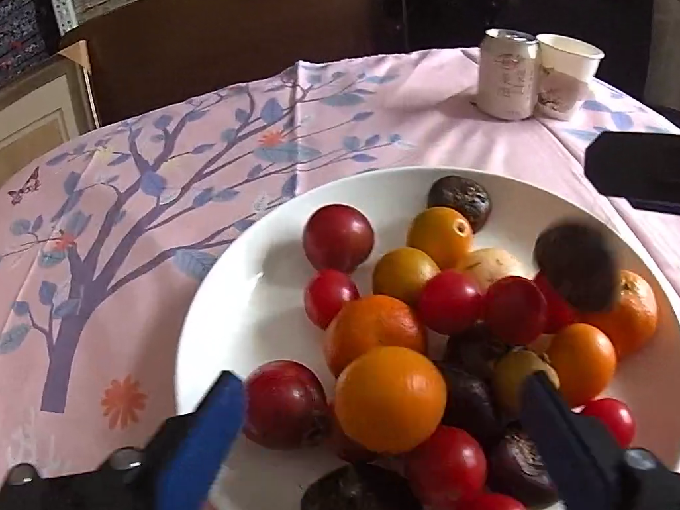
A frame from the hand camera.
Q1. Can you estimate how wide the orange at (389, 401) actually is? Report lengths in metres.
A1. My estimate is 0.035 metres.

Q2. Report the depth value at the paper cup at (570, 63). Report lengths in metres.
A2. Close to 0.345 metres.

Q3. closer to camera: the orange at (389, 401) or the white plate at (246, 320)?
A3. The closer one is the orange.

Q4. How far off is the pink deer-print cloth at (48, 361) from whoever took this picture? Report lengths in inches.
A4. The pink deer-print cloth at (48, 361) sits about 8.0 inches away.

